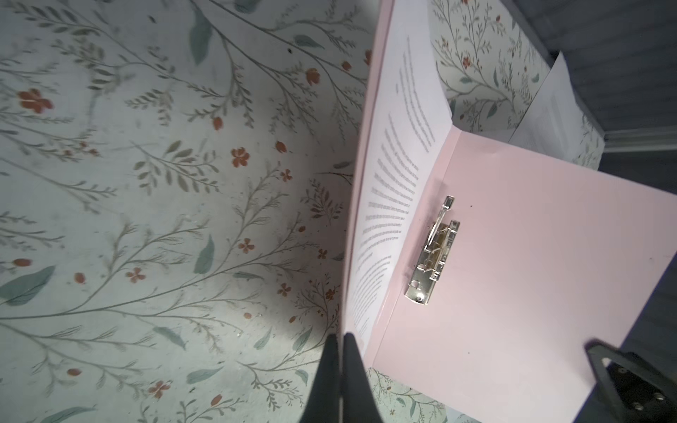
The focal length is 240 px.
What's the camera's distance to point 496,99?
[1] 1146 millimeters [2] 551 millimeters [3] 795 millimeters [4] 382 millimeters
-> 4
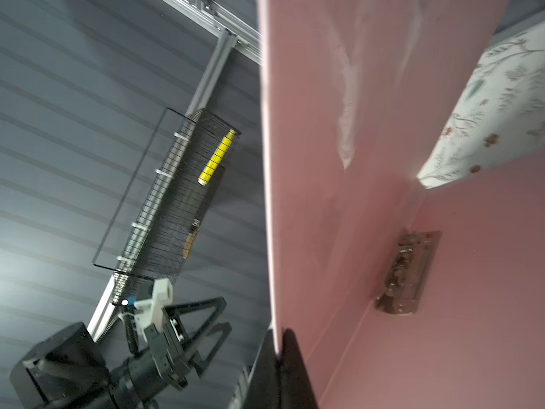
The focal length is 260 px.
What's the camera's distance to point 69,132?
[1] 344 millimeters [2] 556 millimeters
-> 2
